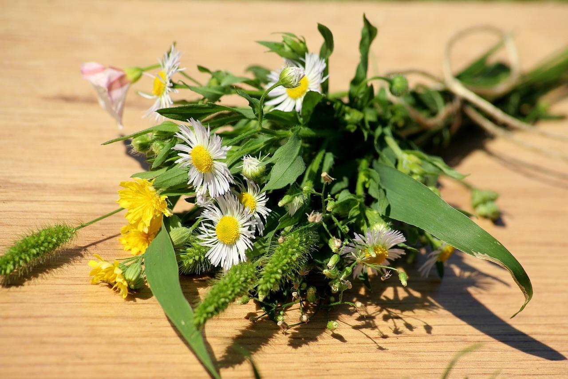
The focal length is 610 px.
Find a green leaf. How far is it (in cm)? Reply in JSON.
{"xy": [446, 223], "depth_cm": 17.9}
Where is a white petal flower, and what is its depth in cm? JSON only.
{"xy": [204, 160], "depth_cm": 17.3}
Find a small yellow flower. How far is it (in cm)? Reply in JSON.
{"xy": [142, 203], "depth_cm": 17.9}
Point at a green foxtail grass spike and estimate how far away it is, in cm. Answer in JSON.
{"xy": [225, 291], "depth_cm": 15.9}
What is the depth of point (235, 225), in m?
0.18
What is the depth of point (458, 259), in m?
0.22
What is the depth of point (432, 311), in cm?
19.8
